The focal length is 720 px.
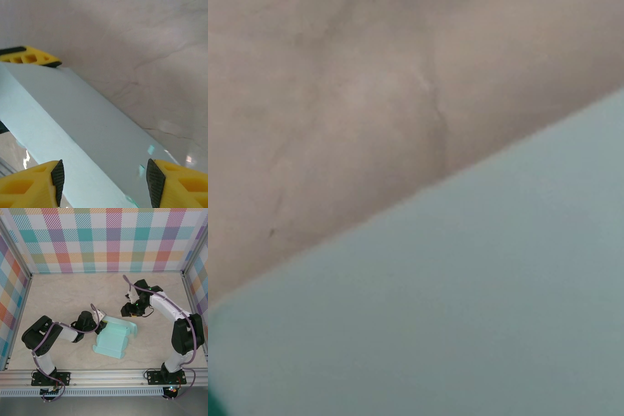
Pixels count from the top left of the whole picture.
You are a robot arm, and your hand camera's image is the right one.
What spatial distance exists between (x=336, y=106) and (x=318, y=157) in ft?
0.058

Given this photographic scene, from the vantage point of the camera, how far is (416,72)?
0.633 feet

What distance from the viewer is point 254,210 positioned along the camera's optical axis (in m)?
0.158

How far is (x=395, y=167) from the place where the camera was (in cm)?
17.2

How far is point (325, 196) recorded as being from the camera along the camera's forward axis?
0.537 ft

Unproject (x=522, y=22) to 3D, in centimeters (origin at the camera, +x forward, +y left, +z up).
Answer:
(21.2, -3.0, 5.3)

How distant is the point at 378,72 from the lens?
19.1cm

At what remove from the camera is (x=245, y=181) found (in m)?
0.162

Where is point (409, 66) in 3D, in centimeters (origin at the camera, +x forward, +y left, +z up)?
(19.4, 0.2, 3.8)

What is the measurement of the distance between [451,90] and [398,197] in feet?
0.131

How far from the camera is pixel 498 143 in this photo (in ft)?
0.597

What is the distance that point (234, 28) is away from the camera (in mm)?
193

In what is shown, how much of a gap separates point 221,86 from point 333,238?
0.175 feet

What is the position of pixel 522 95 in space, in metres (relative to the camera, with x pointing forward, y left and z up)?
(0.194, -0.028, 0.029)

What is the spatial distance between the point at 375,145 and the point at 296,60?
3.4 cm

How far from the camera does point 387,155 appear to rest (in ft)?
0.571
